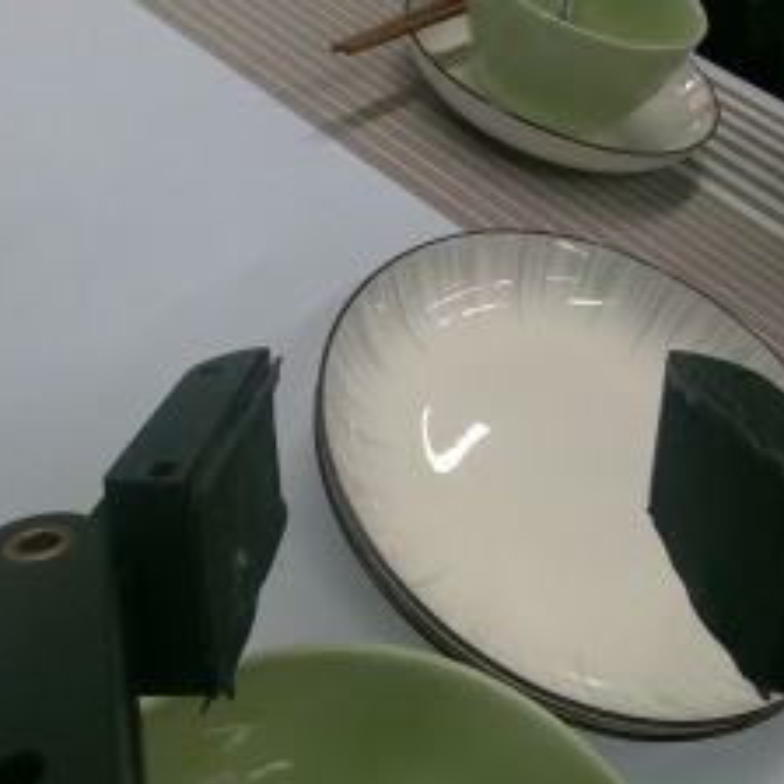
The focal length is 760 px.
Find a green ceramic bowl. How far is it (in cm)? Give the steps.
Location: (572, 75)
Edges: (481, 68), (677, 68)
Size in pixels = 677 - 481 = 196 px
Actual size ≈ 9.3 cm
Depth = focal length * actual size / size in pixels = 760 * 9.3 / 196 = 36.1 cm
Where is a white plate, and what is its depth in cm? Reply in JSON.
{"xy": [505, 337], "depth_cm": 28.7}
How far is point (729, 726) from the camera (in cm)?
19.5
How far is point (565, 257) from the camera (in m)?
0.293
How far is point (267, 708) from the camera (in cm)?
13.2
